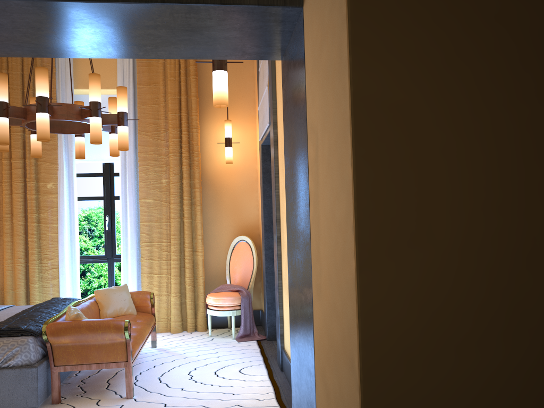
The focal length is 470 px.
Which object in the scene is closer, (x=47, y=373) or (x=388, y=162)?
(x=388, y=162)

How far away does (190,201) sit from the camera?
5.71 metres

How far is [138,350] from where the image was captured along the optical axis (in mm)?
3768

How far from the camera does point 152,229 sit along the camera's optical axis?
5.70m

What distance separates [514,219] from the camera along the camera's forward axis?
4.14ft

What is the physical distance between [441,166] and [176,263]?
15.5 ft

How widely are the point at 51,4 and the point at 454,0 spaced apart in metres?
1.36

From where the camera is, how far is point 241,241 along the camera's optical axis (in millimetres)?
5790

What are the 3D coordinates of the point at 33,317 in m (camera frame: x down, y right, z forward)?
(0.83, -1.90, 3.75)

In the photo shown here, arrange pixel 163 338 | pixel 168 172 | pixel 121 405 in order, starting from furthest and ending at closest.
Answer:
pixel 168 172 → pixel 163 338 → pixel 121 405

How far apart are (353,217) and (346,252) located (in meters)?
0.12

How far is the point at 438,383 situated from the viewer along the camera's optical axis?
1.23 meters

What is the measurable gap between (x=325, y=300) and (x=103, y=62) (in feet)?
17.3

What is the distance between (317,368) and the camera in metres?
1.71

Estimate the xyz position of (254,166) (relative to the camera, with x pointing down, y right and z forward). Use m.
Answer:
(-0.61, -0.23, 6.01)

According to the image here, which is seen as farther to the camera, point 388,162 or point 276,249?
point 276,249

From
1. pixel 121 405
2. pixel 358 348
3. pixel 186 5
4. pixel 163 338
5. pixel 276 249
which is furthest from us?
pixel 163 338

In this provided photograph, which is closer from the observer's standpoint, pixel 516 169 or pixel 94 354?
pixel 516 169

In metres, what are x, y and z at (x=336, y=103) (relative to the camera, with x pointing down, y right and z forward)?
(-0.32, 0.18, 1.35)

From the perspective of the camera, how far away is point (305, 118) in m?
1.79

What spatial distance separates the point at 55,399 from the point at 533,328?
3.37m

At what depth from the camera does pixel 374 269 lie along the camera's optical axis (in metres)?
1.21

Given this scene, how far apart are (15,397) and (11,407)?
0.07 meters
